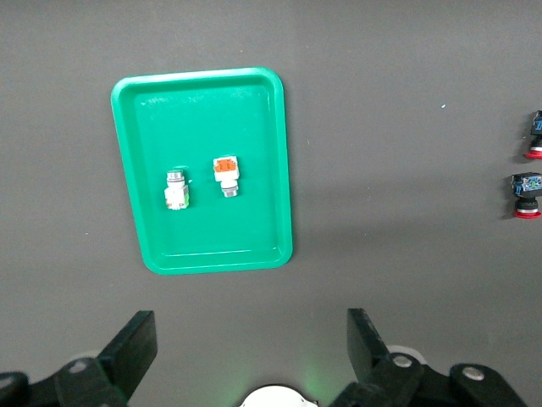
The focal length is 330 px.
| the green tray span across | 261 mm. |
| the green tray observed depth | 533 mm. |
